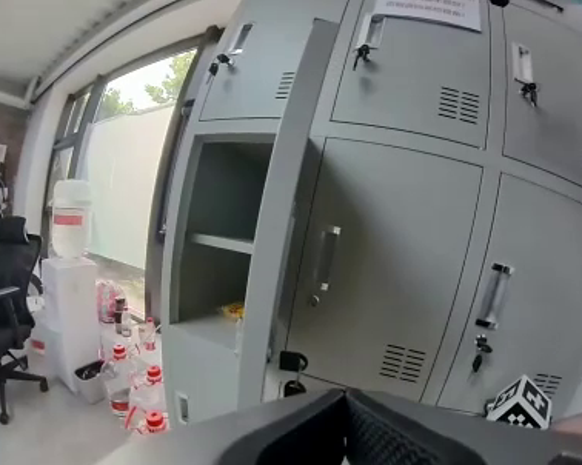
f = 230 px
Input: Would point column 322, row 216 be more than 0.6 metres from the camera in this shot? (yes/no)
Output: no
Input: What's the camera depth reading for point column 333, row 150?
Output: 0.385 metres
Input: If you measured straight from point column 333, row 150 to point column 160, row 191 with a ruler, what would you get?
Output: 1.433 metres
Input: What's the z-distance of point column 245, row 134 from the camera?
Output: 0.455 metres
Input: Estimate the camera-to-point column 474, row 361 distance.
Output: 0.261 metres
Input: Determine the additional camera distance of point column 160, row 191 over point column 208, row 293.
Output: 0.880 metres
